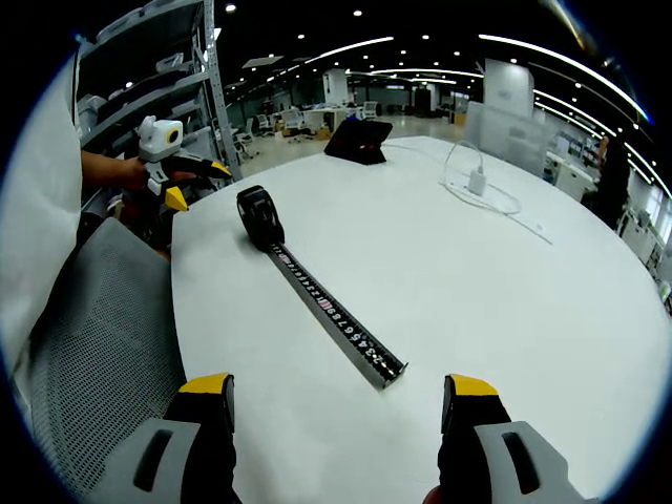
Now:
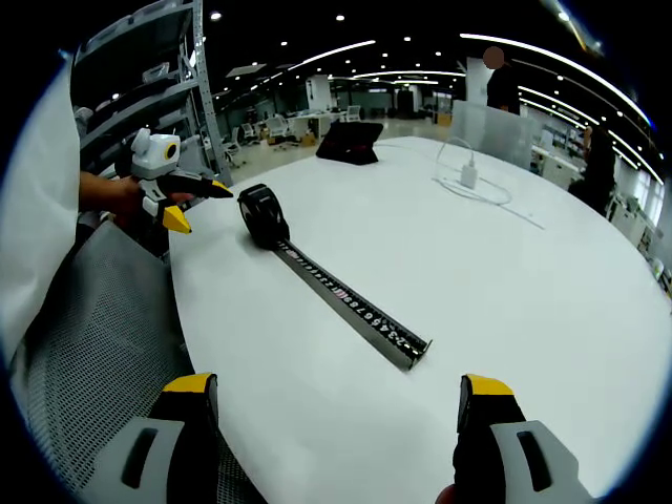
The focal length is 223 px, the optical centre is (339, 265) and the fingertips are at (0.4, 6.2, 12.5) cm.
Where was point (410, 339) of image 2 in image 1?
[387, 358]
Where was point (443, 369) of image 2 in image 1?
[418, 389]
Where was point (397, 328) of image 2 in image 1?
[376, 345]
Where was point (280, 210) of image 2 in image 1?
[276, 213]
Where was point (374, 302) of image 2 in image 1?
[356, 316]
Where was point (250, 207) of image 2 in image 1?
[246, 209]
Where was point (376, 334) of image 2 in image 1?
[353, 350]
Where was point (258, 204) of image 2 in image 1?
[253, 207]
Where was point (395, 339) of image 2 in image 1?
[372, 357]
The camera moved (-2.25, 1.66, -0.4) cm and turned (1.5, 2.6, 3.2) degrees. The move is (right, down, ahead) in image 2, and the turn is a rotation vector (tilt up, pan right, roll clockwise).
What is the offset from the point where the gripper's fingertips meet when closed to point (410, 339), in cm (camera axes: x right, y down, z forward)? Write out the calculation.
Match in image 1: (387, 358)
Lens distortion: small
Corrected for the turn = (387, 358) rotated by (-1.5, -2.6, -3.2) degrees = (382, 361)
Disparity in x = 382 - 410 = -28 px
Pixels from centre = 382 - 339 = 43 px
Depth = (focal length × move right - pixels from centre × move ahead) / disparity = (223 × (-2.25) - 43 × (-0.4)) / (-28) = (-501.75 - (-17.2)) / (-28) = -484.55 / (-28) = 17.3 cm
Right of the camera ≈ 5.9 cm
Down from the camera ≈ 6.2 cm
Offset = (right, down, depth) - fingertips = (5.9, 6.2, 17.3) - (0.4, 6.2, 12.5) = (5.5, 0.0, 4.8) cm
Would closing now pinch that exact spot? no
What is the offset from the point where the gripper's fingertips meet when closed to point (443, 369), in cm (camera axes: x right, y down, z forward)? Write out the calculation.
Match in image 1: (418, 389)
Lens distortion: too large to triangulate
Depth by eye ≈ 15.6 cm
Right of the camera ≈ 8.6 cm
Down from the camera ≈ 8.5 cm
Offset = (right, down, depth) - fingertips = (8.6, 8.5, 15.6) - (0.4, 6.2, 12.5) = (8.2, 2.3, 3.1) cm
Would closing now pinch that exact spot? no
